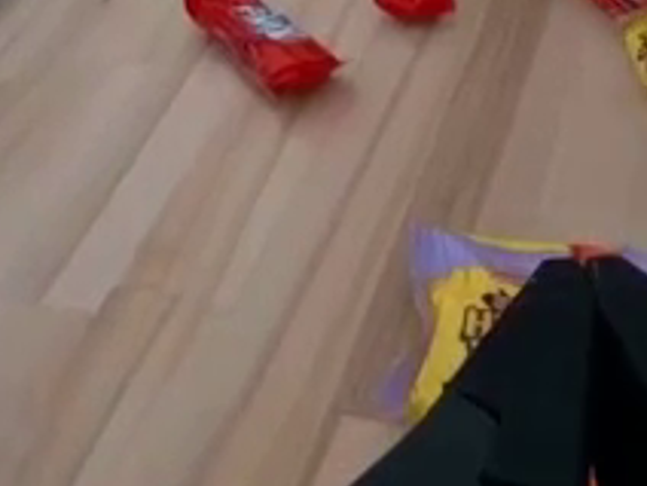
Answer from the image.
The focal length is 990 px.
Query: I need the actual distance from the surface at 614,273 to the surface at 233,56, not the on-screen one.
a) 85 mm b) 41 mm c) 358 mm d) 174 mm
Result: c
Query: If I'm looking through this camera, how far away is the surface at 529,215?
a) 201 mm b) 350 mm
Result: b
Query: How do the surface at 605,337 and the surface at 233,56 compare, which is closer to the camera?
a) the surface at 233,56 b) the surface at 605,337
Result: b
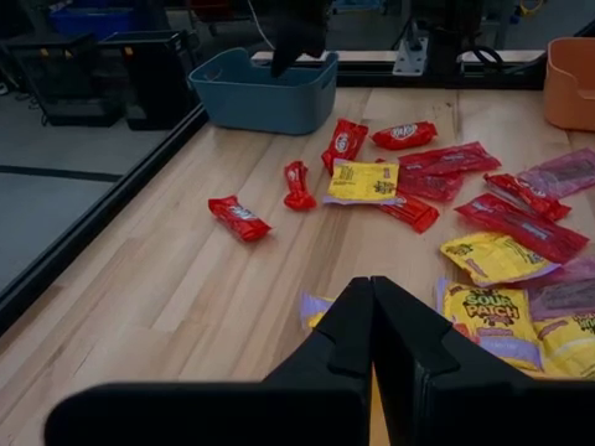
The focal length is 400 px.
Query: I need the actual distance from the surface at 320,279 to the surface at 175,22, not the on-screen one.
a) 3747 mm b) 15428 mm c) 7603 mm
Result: a
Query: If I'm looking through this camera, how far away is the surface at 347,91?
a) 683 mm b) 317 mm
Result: a
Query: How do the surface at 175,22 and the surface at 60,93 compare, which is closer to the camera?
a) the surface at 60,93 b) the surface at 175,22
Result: a
